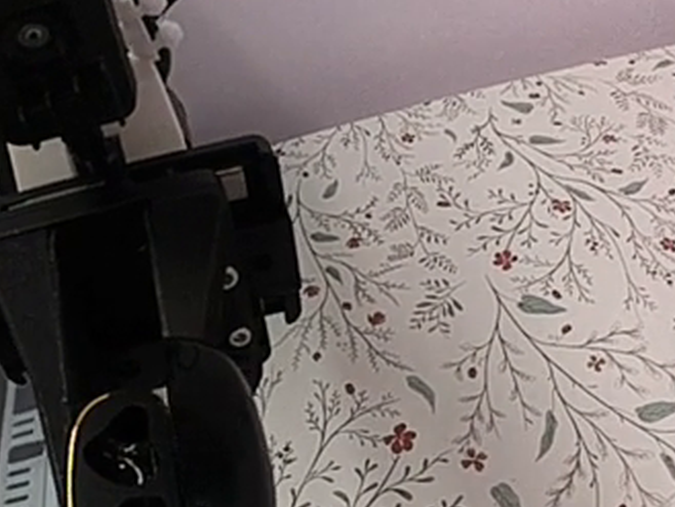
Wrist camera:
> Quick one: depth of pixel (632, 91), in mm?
634 mm
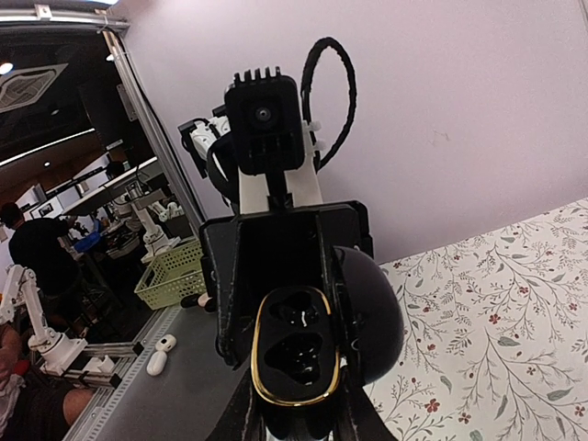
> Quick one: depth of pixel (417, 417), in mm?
304 mm
